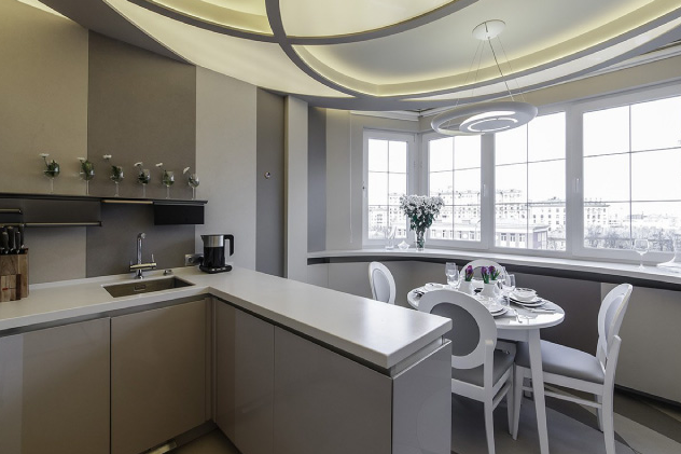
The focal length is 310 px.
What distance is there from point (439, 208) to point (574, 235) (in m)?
1.30

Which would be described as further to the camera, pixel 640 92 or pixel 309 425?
pixel 640 92

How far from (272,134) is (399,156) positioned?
1.77m

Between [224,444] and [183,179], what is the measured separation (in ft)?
6.08

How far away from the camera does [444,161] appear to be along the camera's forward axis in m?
3.88

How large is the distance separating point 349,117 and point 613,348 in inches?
123

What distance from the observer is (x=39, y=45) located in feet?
5.82

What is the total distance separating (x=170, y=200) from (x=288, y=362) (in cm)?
156

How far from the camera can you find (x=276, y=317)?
4.49 ft

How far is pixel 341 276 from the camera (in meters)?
3.52

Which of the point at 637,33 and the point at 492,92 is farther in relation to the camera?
the point at 492,92

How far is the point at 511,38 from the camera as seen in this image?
230 centimetres

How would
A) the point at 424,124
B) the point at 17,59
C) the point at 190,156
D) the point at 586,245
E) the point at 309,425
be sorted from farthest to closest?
the point at 424,124, the point at 586,245, the point at 190,156, the point at 17,59, the point at 309,425

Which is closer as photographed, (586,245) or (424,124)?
(586,245)

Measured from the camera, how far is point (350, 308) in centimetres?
141

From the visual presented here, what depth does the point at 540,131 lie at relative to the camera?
3.18m

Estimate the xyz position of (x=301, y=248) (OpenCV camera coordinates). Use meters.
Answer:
(-0.42, 0.22, 3.22)

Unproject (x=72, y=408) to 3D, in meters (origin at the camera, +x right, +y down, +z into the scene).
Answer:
(-1.26, 0.85, 1.46)

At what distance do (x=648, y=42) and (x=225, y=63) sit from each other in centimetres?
306

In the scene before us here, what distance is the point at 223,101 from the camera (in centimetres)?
259

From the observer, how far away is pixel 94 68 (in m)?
1.96

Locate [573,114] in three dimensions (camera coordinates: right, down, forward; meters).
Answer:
(2.27, -1.10, 2.96)

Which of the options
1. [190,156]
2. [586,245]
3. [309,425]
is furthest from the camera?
[586,245]
